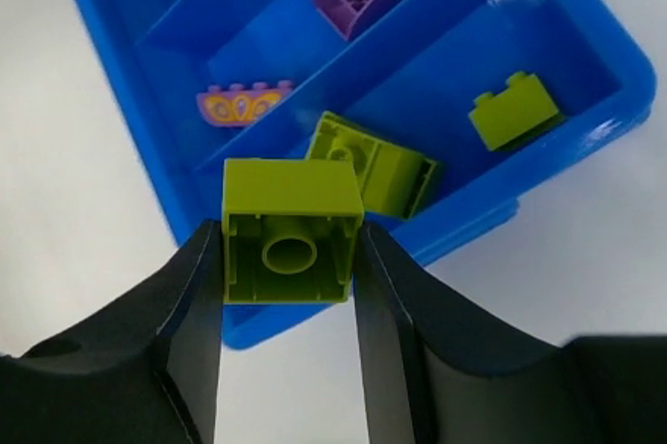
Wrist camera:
1. Which thirds line could the yellow-green lego seen at column 508, row 117 reach without crossing the centre of the frame: right or left?
right
2. If the yellow-green lego seen at column 508, row 117 started tipping sideways toward the green brick seen at column 293, row 211, which side of the yellow-green lego seen at column 508, row 117, left or right as the camera sees it, would need a brace?
left
3. Is the horizontal gap from the blue tray seen at column 175, row 26 to the left edge bigger than half the image width?
no
